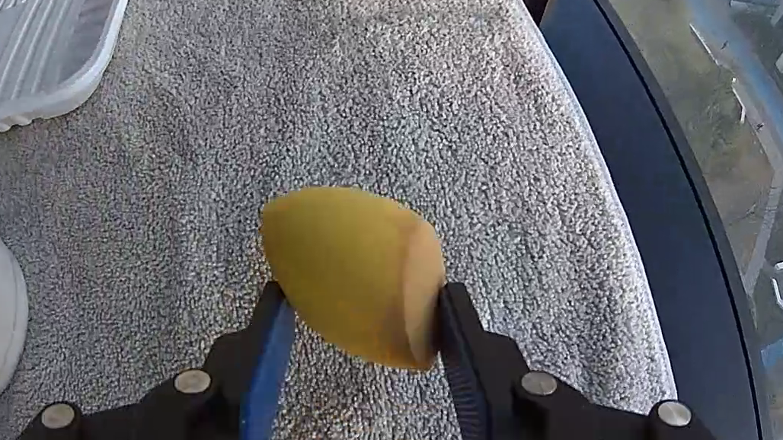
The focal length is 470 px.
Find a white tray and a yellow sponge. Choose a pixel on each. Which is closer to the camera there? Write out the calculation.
White tray: pixel (8, 42), depth ≈ 22.8 cm
Yellow sponge: pixel (355, 262), depth ≈ 10.0 cm
Comparison: 10.0 < 22.8
Answer: yellow sponge
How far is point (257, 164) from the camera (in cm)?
18.1
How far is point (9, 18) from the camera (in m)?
0.241
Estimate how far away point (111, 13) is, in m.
0.185
